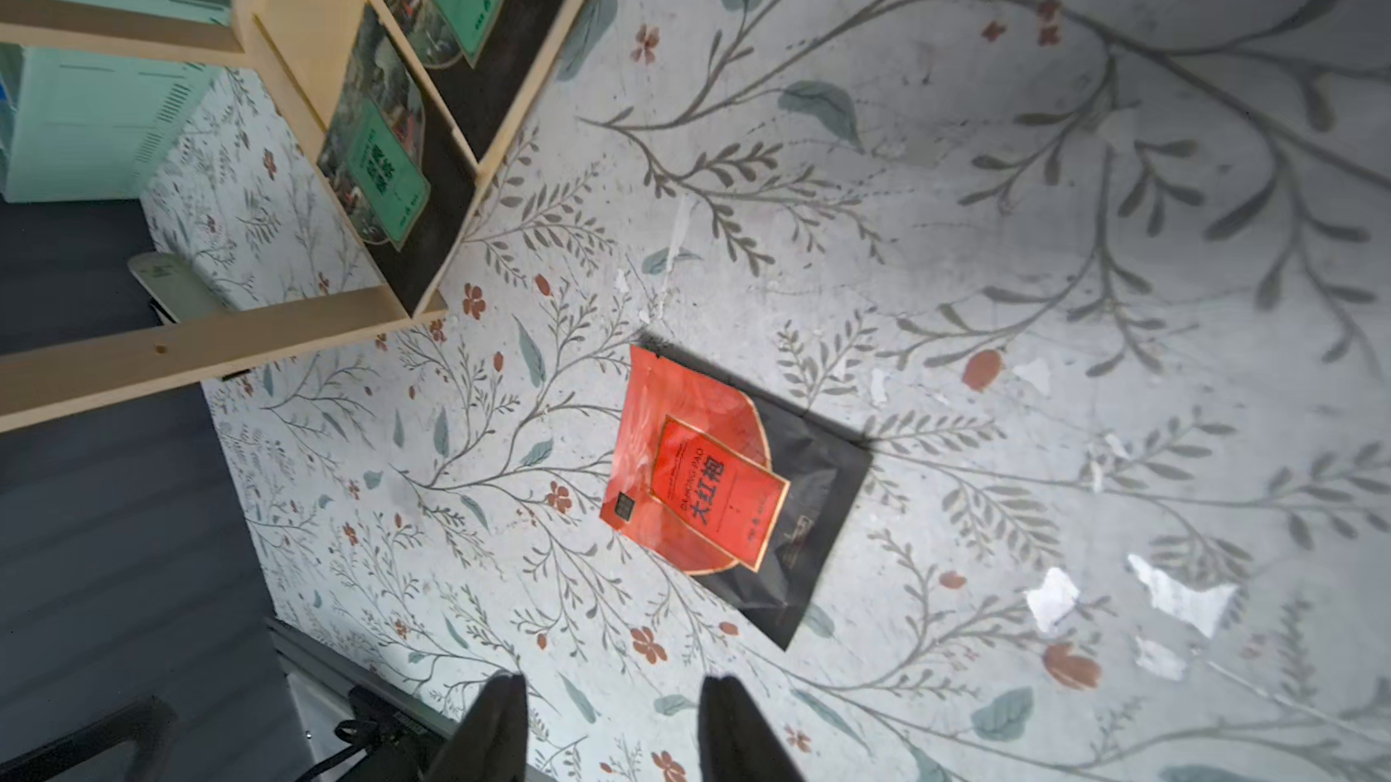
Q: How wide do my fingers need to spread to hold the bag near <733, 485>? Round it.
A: 0.09m
